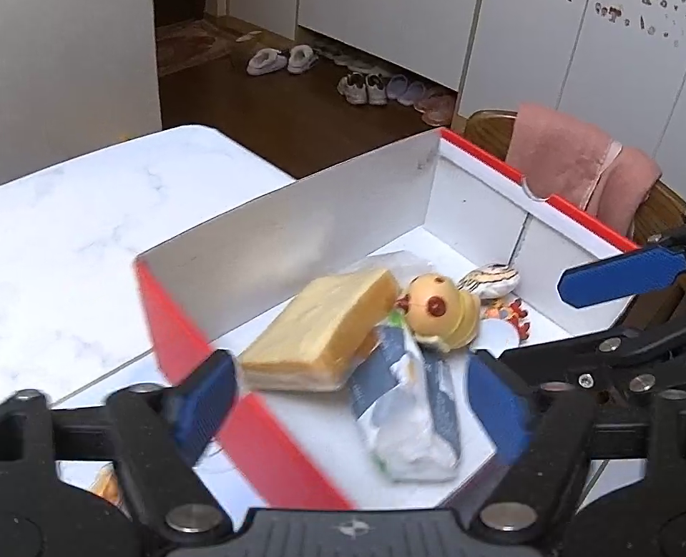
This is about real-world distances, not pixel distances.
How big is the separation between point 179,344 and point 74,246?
22.7 cm

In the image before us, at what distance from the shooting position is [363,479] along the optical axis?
318 millimetres

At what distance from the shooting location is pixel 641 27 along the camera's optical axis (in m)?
1.39

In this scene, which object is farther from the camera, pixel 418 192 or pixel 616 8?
pixel 616 8

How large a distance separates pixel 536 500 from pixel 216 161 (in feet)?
1.77

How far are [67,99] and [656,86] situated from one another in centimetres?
173.1

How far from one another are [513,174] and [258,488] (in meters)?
0.29

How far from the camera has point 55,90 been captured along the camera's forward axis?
1.08m

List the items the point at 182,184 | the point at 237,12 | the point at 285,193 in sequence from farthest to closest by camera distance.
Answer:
1. the point at 237,12
2. the point at 182,184
3. the point at 285,193

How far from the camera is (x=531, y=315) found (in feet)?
1.42

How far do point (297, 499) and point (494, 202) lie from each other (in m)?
0.28

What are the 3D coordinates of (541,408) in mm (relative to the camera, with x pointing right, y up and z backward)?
(38, -26, -97)

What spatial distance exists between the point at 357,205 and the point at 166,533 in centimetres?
36.8

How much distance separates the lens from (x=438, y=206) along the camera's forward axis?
47.8 centimetres

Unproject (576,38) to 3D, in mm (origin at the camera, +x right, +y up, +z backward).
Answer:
(798, 804, -1568)

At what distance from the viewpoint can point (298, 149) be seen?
195.4cm

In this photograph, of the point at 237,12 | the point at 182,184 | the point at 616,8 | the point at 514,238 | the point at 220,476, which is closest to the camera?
the point at 220,476

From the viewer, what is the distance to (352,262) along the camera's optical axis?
0.45 m

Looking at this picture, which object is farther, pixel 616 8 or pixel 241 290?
pixel 616 8

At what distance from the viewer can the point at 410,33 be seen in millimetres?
2050

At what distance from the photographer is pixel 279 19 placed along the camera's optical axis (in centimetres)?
254.7

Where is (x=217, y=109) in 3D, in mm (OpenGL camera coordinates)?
(-535, 704, -2143)
